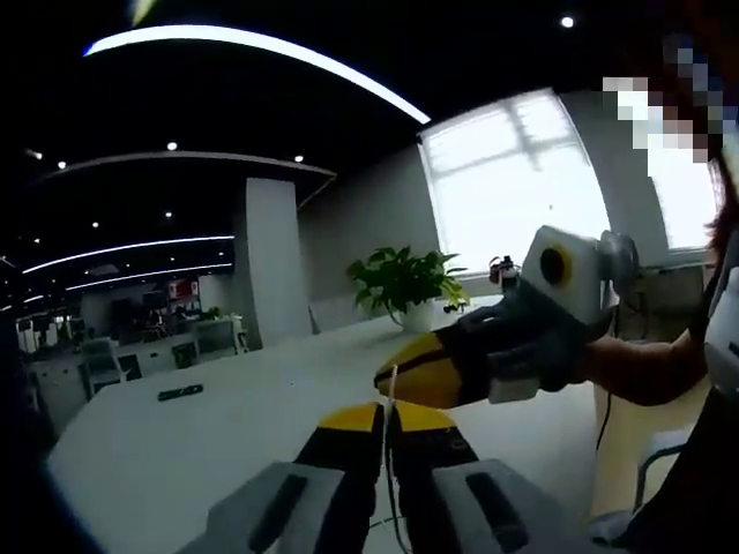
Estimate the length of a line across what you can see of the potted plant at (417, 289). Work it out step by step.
True span ≈ 41.0 cm
Opposite edges: (360, 289), (463, 289)
Span in the image = 463 - 360 = 103 px
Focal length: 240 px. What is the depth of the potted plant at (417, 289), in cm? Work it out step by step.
Distance = focal length × true span / span in the image = 240 × 41.0 / 103 = 95.5 cm
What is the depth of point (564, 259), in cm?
11.9
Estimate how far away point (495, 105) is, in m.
1.741
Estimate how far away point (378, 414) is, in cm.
9.8
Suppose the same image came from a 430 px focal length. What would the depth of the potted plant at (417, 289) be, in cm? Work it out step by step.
Distance = focal length × true span / span in the image = 430 × 41.0 / 103 = 171.2 cm
